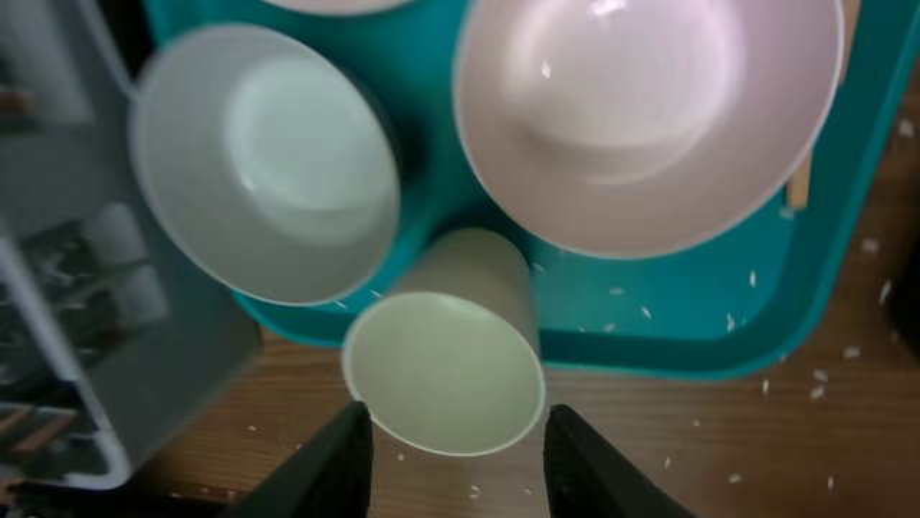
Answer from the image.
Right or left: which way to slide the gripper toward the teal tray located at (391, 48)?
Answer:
left
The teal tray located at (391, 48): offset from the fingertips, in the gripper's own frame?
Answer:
left by 1.2 inches, up by 2.7 inches, forward by 6.1 inches
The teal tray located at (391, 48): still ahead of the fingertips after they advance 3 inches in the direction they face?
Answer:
yep
